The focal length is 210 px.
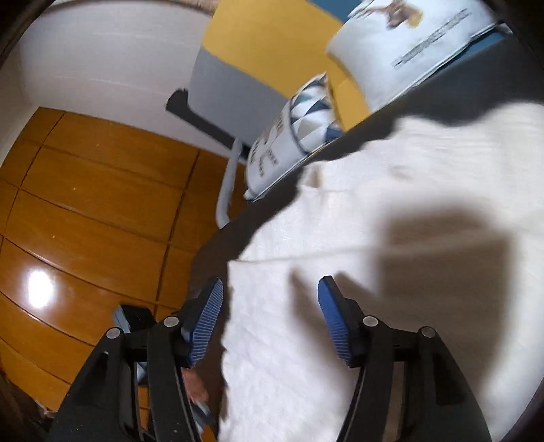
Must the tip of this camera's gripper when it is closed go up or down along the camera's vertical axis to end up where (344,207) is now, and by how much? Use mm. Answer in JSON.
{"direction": "up", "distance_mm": 51}

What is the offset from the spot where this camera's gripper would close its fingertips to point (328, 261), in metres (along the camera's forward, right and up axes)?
(0.021, 0.044, 0.010)

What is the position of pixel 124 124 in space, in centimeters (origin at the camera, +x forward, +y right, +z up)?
(121.2, -112.4, 80.0)

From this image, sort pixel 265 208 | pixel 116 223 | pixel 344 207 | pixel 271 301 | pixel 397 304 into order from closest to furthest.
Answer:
1. pixel 397 304
2. pixel 344 207
3. pixel 271 301
4. pixel 265 208
5. pixel 116 223

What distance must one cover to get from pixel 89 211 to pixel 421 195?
1.496 metres

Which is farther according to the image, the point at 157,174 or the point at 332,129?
the point at 157,174

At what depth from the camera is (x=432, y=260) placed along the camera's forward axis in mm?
91

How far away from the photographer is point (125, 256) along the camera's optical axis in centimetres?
102.6

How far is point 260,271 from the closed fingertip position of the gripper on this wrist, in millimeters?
117

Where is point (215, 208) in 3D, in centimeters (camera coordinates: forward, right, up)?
(140.8, -36.3, 12.5)

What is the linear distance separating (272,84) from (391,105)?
26.85 inches

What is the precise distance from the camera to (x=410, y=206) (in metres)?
0.114

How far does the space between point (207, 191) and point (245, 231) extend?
3.481 ft

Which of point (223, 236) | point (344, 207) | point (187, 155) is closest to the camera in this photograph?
point (344, 207)

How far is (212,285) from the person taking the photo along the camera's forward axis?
3.87 inches

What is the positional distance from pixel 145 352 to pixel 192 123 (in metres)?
1.270

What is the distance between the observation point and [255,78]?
2.199ft

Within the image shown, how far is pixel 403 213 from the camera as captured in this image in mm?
118

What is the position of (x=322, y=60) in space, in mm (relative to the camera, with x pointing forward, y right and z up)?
(542, 189, 579)

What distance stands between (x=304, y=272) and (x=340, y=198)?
0.070 meters

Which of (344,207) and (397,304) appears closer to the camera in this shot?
(397,304)

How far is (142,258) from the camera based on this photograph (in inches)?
42.46

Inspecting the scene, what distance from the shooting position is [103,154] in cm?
108.5

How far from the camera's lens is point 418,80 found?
28.8 cm

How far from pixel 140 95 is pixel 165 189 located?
69.5 centimetres

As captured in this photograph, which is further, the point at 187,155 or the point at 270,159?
the point at 187,155

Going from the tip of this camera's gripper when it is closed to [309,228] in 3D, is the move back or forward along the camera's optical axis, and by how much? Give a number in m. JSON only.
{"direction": "forward", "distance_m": 0.056}
